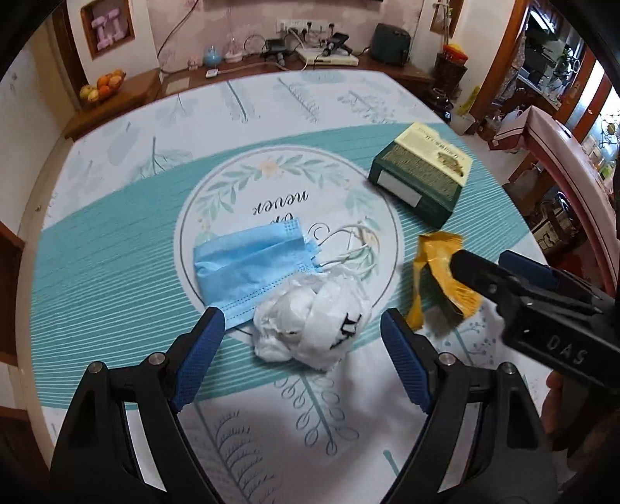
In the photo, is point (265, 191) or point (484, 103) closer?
point (265, 191)

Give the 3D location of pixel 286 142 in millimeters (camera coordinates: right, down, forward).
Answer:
(-22, -121, 257)

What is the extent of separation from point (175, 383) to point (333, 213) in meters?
0.18

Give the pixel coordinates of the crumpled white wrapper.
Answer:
(312, 320)

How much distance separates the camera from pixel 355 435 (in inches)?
5.18

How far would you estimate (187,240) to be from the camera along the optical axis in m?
0.20

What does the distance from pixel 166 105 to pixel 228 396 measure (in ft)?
1.41

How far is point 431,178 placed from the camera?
199mm

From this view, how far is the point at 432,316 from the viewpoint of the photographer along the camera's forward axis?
0.18 meters

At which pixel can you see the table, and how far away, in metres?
(116,240), 0.188 metres

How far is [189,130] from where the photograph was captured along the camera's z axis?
0.877ft

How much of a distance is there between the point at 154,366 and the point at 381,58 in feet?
6.41

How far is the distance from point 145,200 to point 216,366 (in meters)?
0.18

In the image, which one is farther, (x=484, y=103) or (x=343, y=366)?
(x=484, y=103)

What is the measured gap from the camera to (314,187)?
0.743 ft

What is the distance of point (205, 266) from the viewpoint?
15.5cm

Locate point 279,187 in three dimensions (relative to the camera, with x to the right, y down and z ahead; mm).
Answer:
(-25, -57, 223)

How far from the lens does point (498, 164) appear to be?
1.48 metres

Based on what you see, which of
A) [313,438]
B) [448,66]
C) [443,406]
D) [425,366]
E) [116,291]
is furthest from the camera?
[448,66]
